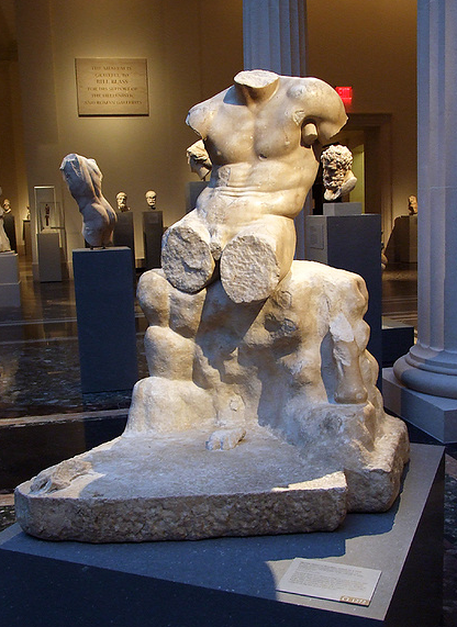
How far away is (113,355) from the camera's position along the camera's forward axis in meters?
6.39

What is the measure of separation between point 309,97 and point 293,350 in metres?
0.93

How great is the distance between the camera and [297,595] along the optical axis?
2.01 m

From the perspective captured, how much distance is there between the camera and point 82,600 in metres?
2.19

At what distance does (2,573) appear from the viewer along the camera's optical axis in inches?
89.2

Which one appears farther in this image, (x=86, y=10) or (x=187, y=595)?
(x=86, y=10)

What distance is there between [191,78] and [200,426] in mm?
14451

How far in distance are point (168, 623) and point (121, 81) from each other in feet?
49.6

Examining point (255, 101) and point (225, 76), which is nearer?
point (255, 101)

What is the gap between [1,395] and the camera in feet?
20.7

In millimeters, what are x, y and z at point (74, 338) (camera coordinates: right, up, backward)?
(-1777, -291, -8734)

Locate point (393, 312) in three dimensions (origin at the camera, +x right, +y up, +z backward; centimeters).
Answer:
(211, 1, -972)

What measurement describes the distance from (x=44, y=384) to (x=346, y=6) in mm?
12981

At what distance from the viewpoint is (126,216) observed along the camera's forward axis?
15.0 metres

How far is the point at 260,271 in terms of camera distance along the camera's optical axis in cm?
261

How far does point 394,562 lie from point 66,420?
3.76 metres

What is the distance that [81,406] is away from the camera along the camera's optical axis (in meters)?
5.90

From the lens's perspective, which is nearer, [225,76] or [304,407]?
[304,407]

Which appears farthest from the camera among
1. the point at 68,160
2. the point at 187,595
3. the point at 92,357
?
the point at 68,160

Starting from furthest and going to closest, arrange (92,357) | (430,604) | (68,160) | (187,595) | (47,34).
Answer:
(47,34) > (68,160) > (92,357) > (430,604) > (187,595)

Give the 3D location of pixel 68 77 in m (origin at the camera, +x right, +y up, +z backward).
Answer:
(-3.32, 4.90, -15.71)

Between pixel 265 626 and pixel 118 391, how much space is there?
4475 mm

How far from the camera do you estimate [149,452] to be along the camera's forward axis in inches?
102
